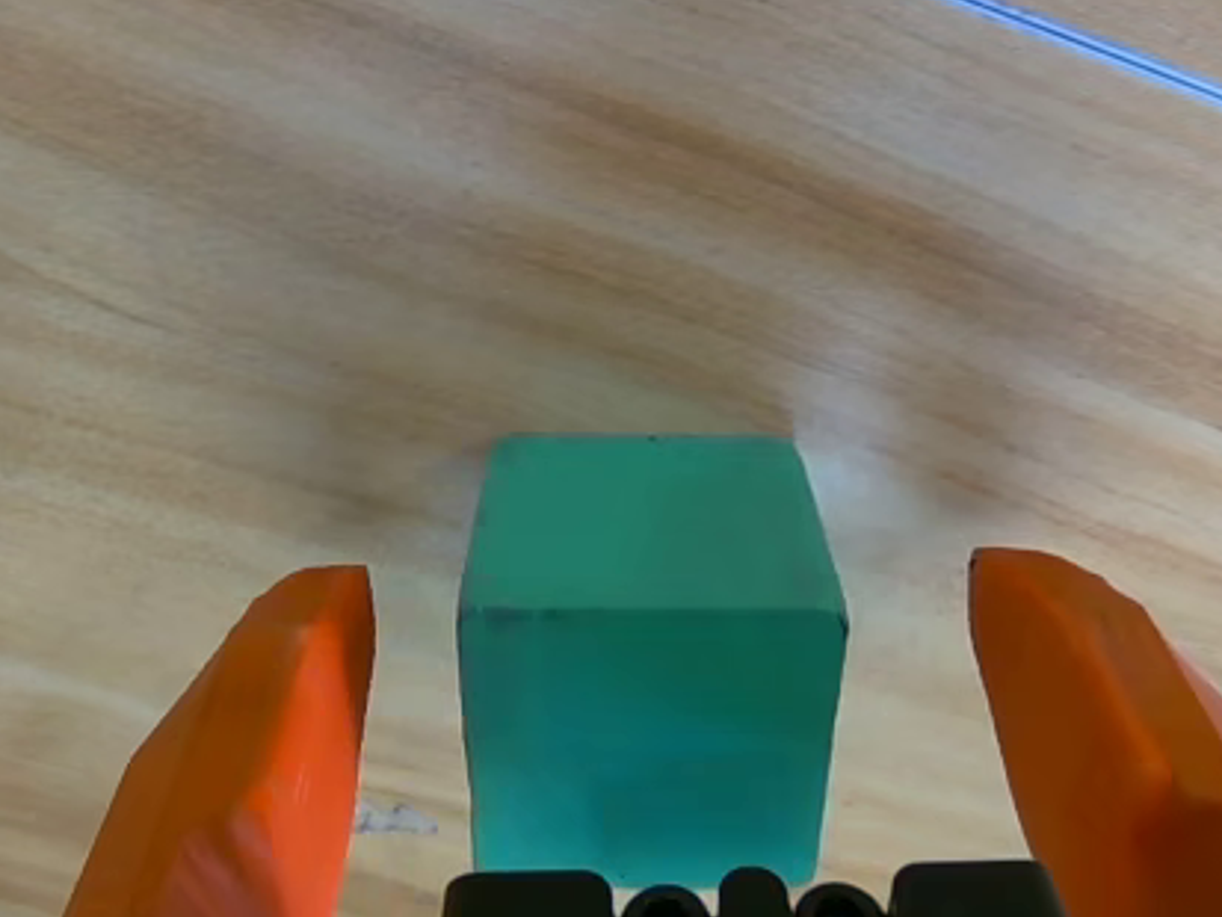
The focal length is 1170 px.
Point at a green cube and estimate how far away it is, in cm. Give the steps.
Pixel: (655, 675)
Opposite edges: (460, 661), (844, 661)
Size in the image = 844 - 460 = 384 px
Actual size ≈ 3.9 cm
Distance from the camera = focal length * actual size / size in the image = 1170 * 3.9 / 384 = 11.9 cm
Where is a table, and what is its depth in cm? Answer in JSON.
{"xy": [105, 173], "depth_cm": 13.6}
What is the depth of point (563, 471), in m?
0.142
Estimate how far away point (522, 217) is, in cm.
13.8
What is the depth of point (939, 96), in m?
0.130
